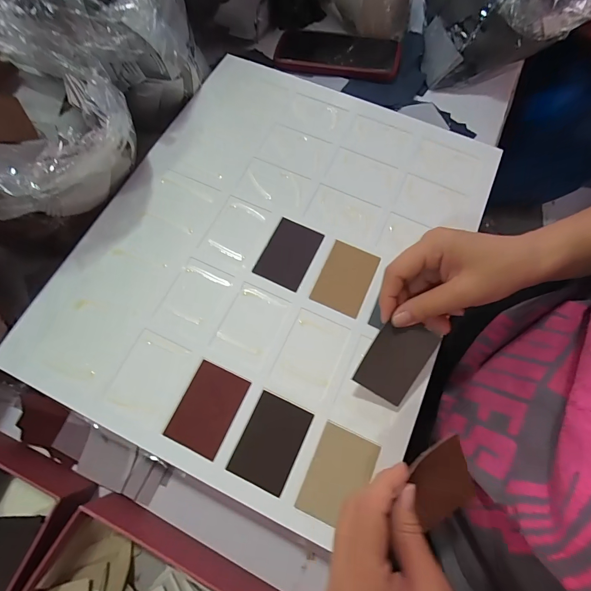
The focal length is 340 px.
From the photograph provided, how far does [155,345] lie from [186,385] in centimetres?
4.7

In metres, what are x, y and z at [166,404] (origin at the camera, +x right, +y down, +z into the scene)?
(-0.109, 0.092, 0.285)

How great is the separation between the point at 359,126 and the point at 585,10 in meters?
0.297

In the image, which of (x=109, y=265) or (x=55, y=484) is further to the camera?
(x=109, y=265)

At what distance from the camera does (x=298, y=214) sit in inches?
13.76

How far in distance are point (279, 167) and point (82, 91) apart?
0.190 m

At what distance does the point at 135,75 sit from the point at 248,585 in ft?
1.582

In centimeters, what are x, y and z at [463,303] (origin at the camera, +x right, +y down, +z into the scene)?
(12.7, 0.6, 25.9)

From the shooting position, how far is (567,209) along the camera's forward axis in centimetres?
127.2

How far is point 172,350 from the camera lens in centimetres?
29.9

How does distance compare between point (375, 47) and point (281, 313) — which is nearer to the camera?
point (281, 313)

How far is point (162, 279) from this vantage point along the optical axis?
0.323 m

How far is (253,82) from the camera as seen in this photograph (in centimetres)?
41.8

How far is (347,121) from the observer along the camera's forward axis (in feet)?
1.290

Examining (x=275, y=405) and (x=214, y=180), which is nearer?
(x=275, y=405)

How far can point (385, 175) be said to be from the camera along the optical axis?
0.368 meters

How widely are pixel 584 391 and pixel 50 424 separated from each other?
41.8cm

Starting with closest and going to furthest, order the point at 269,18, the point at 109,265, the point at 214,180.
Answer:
the point at 109,265, the point at 214,180, the point at 269,18

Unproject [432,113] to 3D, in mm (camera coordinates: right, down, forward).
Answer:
(184, -245, 458)

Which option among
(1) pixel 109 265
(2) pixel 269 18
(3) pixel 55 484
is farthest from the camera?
(2) pixel 269 18

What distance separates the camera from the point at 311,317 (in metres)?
0.316

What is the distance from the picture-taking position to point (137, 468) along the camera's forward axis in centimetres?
30.2

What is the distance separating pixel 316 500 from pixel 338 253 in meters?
0.216
